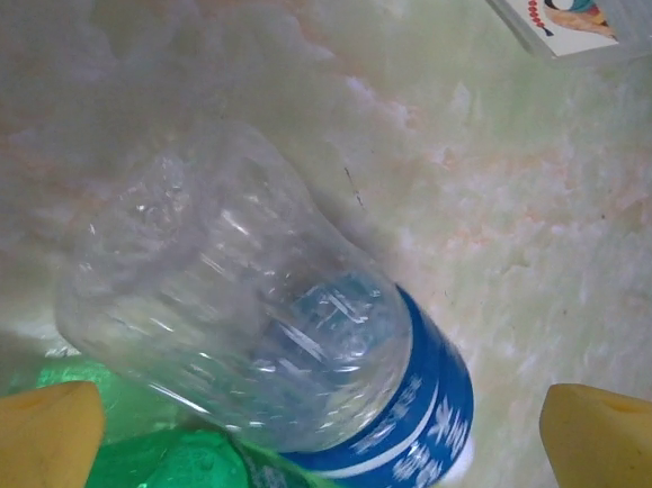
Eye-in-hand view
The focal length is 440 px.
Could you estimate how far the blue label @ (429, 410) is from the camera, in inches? 5.0 inches
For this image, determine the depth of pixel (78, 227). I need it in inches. 4.7 inches
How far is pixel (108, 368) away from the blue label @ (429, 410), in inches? 3.8 inches
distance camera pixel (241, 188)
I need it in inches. 5.4 inches
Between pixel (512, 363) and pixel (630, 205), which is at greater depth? pixel (630, 205)
